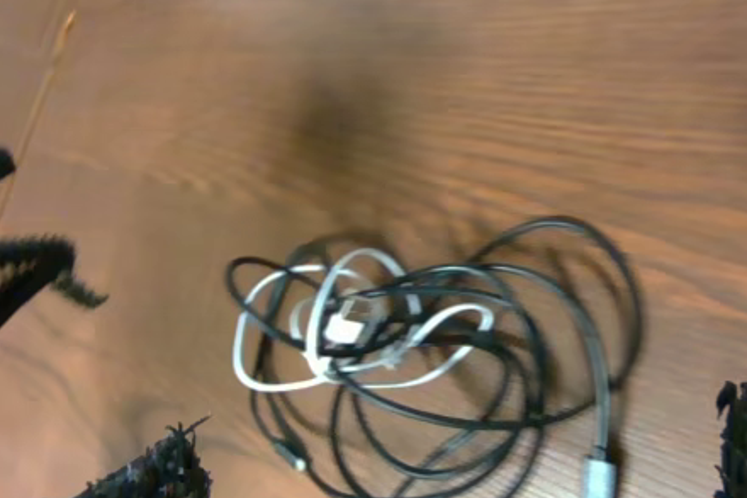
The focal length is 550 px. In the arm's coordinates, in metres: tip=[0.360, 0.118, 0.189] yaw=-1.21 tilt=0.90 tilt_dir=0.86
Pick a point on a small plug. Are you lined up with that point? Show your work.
Small plug: at (601, 469)
Going straight down, the gripper lands at: (667, 465)
Gap right in the image ≈ -0.029 m
Gap up in the image ≈ -0.002 m
Image right, in the arm's axes = (cos(yaw), sin(yaw)) = (cos(-1.21), sin(-1.21)) = (0.353, -0.936)
Image up, in the arm's axes = (-sin(yaw), cos(yaw)) = (0.936, 0.353)
Move = gap right · image right + gap up · image up = -0.029 · (0.353, -0.936) + (-0.002) · (0.936, 0.353) = (-0.012, 0.026) m
New position = tip + move = (0.360, 0.118) + (-0.012, 0.026) = (0.348, 0.144) m
Distance to move = √((-0.012)² + 0.026²) = 0.029 m
Lined up (within 0.02 m)? 0.029 ≥ 0.02, so no
